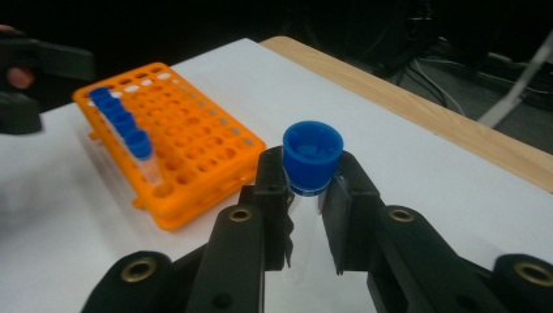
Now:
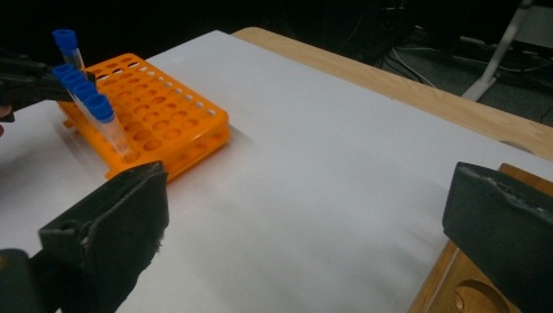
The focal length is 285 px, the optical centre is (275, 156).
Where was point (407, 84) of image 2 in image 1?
[448, 115]
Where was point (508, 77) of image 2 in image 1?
[533, 98]
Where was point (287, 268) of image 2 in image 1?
out of view
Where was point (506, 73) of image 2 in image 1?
[532, 94]
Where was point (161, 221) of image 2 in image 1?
on the gripper
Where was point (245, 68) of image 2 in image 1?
[277, 85]
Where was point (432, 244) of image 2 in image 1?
out of view
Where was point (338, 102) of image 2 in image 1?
[377, 133]
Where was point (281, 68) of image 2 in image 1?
[315, 88]
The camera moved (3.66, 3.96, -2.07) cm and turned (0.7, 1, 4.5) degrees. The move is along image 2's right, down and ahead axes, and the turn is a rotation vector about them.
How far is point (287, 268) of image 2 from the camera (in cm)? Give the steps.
In image 1: out of view, so can't triangulate
Depth by eye: about 23.3 cm
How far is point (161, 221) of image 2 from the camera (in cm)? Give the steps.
In image 1: it moves with the camera, so can't triangulate
Depth by eye: about 8.0 cm
